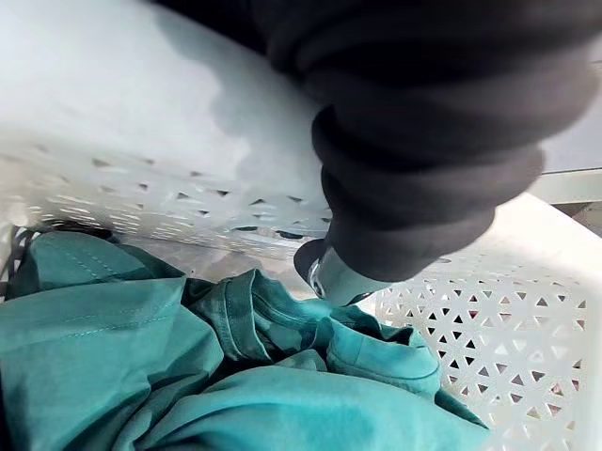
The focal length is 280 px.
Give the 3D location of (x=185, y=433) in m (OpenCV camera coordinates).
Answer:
(-0.041, 0.066, 0.095)

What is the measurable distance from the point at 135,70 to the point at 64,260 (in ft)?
0.366

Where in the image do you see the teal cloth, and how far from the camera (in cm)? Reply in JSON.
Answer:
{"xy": [141, 348], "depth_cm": 11.0}

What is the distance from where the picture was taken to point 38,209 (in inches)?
5.03

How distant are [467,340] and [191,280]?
0.184 metres

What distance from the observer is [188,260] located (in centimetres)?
20.0

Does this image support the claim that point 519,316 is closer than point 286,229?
No

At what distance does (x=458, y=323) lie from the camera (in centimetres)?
20.3

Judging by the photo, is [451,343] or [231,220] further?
[451,343]

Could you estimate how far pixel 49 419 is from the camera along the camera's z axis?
0.087 metres

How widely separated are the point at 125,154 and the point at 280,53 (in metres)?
0.043

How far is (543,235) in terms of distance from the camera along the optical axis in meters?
0.108

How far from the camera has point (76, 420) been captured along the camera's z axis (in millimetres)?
90

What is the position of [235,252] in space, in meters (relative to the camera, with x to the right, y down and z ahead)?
(-0.056, 0.014, 0.216)

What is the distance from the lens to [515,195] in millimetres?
62

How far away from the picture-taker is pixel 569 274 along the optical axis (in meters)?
0.142

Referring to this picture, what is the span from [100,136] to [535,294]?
0.216 metres

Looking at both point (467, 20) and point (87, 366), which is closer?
point (467, 20)
